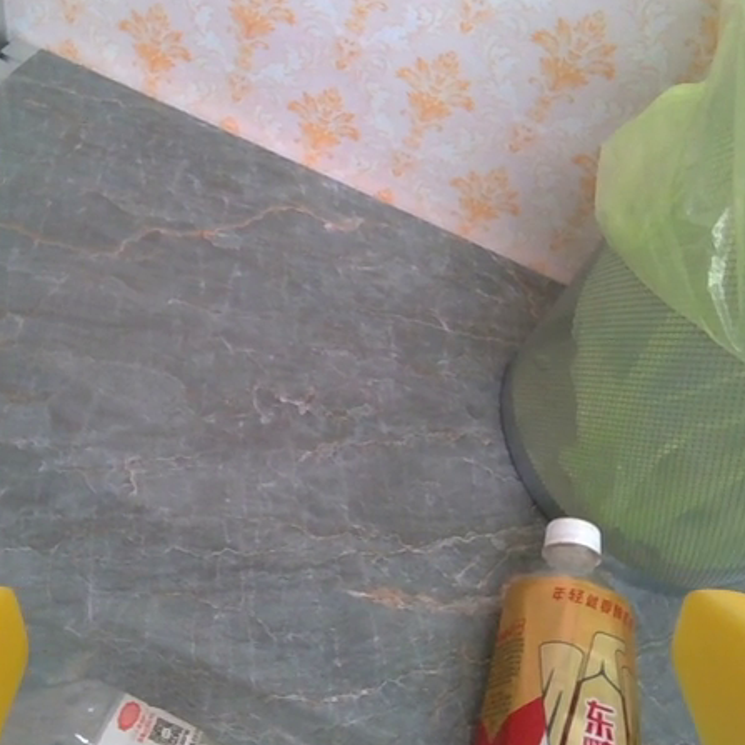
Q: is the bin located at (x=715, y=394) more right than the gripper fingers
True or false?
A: true
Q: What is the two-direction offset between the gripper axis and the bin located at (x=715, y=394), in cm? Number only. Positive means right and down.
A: (18, 7)
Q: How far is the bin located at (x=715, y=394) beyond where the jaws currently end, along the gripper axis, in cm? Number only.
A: 22
